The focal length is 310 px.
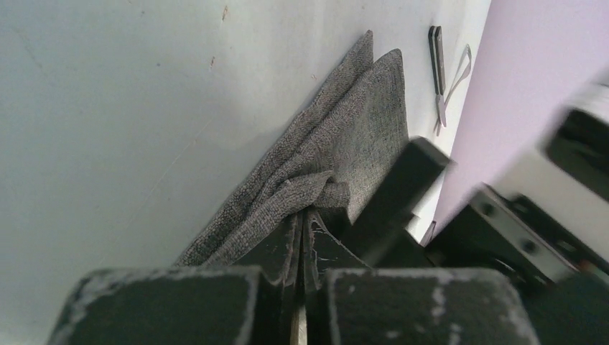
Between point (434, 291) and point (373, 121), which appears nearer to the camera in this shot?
point (434, 291)

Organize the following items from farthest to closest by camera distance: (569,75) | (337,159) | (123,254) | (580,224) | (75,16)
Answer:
(569,75) > (337,159) > (580,224) > (123,254) > (75,16)

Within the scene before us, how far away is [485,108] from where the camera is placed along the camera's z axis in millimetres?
644

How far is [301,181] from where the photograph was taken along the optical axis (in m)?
0.134

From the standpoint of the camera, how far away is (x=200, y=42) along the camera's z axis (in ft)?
0.290

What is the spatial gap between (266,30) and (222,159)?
48mm

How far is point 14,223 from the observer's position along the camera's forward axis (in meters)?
0.064

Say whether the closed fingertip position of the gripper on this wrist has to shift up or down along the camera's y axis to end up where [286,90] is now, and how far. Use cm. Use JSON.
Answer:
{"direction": "up", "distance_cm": 5.3}

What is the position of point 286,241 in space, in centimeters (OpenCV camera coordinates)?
(-0.6, 2.1, 9.6)

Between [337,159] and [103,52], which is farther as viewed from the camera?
[337,159]

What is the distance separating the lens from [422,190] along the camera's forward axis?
133 millimetres

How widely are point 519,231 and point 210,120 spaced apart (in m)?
0.125

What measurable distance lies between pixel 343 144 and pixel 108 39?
11.8 cm

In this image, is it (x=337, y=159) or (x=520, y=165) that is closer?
(x=520, y=165)

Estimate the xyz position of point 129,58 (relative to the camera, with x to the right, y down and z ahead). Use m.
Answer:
(-0.043, -0.028, 0.074)

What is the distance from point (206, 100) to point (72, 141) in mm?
38

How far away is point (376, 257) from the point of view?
0.498ft

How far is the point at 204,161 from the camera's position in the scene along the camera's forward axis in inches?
4.03

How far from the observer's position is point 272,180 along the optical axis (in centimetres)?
13.1

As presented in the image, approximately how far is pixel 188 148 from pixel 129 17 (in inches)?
1.48

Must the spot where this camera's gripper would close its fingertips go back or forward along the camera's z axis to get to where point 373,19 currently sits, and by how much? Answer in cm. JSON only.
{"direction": "forward", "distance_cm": 2.7}

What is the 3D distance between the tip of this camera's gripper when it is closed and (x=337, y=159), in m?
0.036

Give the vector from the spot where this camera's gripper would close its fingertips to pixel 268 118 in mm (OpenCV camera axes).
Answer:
(-14, -40, -26)

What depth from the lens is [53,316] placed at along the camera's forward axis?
7.6 cm

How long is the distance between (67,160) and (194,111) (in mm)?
35

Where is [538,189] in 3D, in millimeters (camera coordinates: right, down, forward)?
(92, 6, 121)

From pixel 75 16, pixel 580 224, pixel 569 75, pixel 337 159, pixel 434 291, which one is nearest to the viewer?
pixel 434 291
